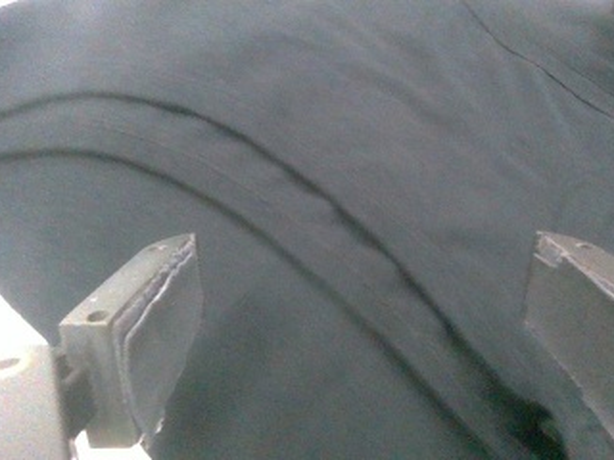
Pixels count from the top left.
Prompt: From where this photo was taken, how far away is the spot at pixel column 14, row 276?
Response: 0.149 m

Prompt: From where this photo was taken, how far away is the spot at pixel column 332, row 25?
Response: 0.222 m

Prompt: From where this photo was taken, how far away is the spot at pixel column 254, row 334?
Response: 0.149 m

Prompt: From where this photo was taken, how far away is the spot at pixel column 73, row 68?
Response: 0.196 m

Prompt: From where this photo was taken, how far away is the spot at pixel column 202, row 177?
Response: 0.179 m

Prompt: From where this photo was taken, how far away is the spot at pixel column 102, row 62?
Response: 0.201 m

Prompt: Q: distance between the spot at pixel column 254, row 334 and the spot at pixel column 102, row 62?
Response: 0.150 m

